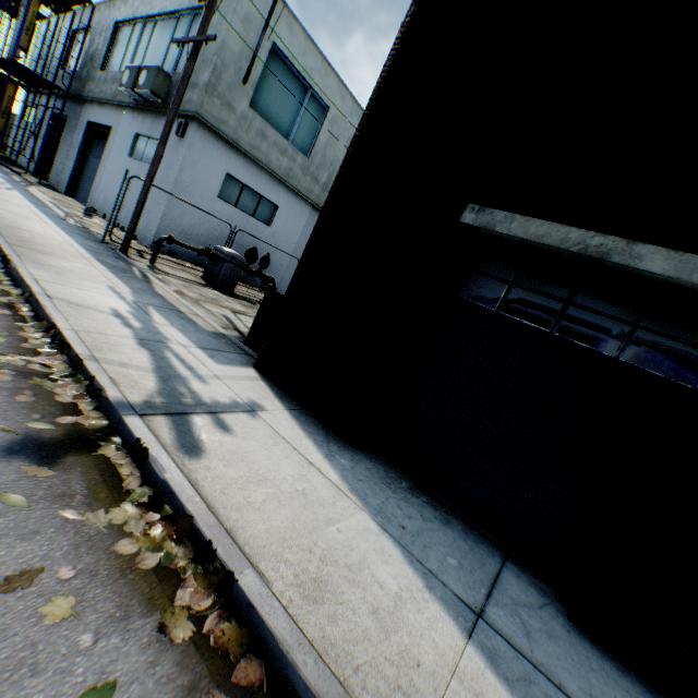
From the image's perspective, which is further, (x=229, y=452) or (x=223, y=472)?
(x=229, y=452)

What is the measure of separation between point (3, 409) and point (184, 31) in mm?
17100

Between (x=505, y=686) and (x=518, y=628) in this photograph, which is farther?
(x=518, y=628)

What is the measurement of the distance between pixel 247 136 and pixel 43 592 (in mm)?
15279

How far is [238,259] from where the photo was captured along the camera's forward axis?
12289 millimetres

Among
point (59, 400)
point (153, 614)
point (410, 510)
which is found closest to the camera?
point (153, 614)

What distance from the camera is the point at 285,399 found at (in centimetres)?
502

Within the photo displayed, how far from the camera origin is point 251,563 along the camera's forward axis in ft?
7.14

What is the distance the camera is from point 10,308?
14.3 ft

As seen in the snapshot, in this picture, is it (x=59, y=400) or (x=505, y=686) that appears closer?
(x=505, y=686)

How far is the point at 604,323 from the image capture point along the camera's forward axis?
3633mm

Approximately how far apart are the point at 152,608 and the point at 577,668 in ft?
9.87

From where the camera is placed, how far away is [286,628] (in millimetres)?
1886

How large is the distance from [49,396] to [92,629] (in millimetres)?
2243

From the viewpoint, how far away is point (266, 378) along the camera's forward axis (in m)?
5.50

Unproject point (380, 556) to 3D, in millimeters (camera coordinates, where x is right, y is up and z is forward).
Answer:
(246, -1648, 2768)

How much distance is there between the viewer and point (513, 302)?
163 inches

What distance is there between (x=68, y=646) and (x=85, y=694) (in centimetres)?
24

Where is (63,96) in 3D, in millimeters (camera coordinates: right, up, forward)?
(-16714, 14797, 20453)

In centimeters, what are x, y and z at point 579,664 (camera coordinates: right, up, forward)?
(174, -238, 263)

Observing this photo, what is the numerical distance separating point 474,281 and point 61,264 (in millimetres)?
7127

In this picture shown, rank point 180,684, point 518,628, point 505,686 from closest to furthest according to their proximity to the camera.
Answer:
1. point 180,684
2. point 505,686
3. point 518,628

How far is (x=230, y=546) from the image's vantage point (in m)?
2.22
